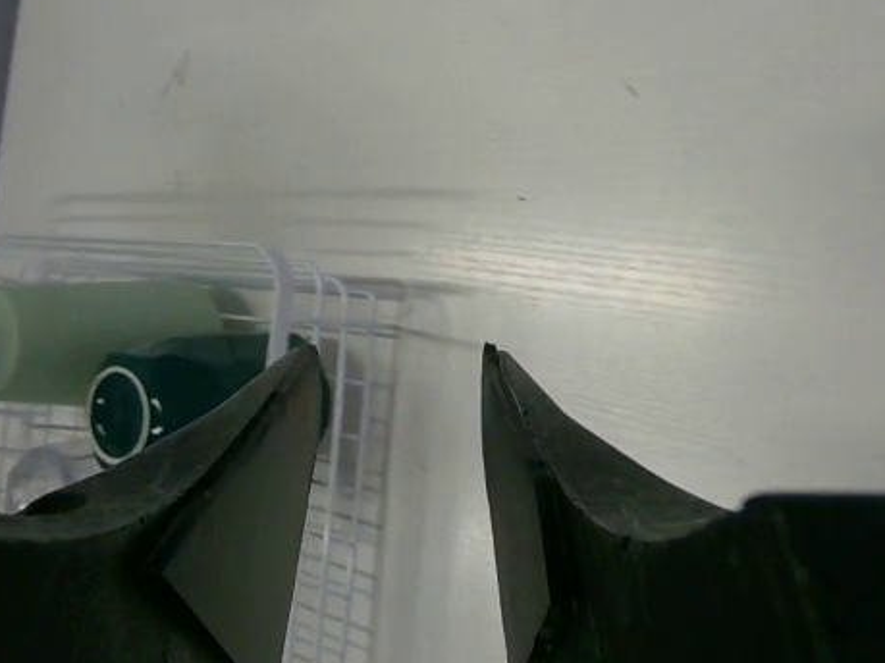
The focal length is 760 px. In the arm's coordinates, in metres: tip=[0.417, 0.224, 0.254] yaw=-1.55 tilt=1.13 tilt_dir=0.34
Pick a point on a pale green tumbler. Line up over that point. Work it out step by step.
Pale green tumbler: pixel (33, 344)
Where the gripper would land: (709, 378)
Offset right in the image ≈ -0.293 m
Offset up in the image ≈ 0.018 m
Image right, in the arm's axes = (cos(yaw), sin(yaw)) = (cos(-1.55), sin(-1.55)) = (0.021, -1.000)
Image up, in the arm's axes = (-sin(yaw), cos(yaw)) = (1.000, 0.021)
Move = offset right × image right + offset up × image up = -0.293 × (0.021, -1.000) + 0.018 × (1.000, 0.021) = (0.012, 0.293) m
New position = tip + move = (0.417, 0.224) + (0.012, 0.293) = (0.429, 0.517) m
Length of the move = √(0.012² + 0.293²) = 0.293 m
Lined up before the move (within 0.02 m)? 0.293 ≥ 0.02, so no
